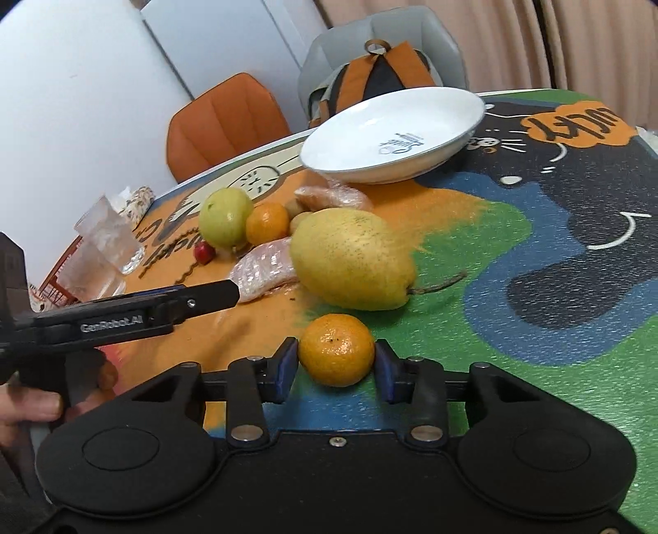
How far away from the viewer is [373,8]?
0.993 meters

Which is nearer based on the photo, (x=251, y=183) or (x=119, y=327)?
(x=119, y=327)

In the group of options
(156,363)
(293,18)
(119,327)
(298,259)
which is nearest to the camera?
(119,327)

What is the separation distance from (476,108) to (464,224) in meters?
0.139

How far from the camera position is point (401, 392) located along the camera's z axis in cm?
9.6

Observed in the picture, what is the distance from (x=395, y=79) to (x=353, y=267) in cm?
61.7

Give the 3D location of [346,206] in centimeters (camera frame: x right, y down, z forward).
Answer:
(0.6, -4.9, 22.9)

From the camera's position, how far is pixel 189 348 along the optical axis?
23.7cm

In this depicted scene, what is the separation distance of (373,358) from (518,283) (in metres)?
0.099

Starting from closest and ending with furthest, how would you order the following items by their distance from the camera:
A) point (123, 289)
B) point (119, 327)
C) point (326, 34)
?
point (119, 327) → point (123, 289) → point (326, 34)

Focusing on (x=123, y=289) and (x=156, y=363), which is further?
(x=123, y=289)

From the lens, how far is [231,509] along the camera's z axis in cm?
3.6

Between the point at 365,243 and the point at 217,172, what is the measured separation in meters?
0.505

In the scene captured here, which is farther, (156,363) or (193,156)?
(193,156)

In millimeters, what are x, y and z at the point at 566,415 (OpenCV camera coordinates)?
(54, 34, 52)

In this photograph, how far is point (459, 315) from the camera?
0.164m

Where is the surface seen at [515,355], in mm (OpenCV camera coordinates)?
(91, 43, 134)

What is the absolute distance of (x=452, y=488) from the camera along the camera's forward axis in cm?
4.1

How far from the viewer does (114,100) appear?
2.394 feet

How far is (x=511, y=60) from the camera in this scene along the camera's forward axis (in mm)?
991

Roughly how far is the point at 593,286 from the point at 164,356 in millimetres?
336

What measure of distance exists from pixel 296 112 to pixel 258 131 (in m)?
0.169

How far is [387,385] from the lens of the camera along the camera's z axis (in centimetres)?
10.2
